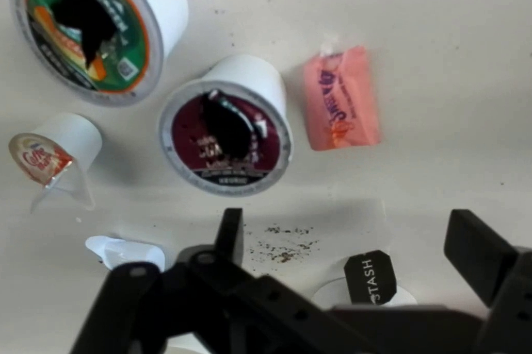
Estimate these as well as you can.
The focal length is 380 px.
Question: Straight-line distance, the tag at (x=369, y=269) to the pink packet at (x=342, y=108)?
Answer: About 103mm, straight-line.

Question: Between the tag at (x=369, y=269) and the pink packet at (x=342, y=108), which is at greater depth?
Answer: The tag is more distant.

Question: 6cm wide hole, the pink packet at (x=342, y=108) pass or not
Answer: yes

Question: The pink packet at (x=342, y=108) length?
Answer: Approximately 43mm.

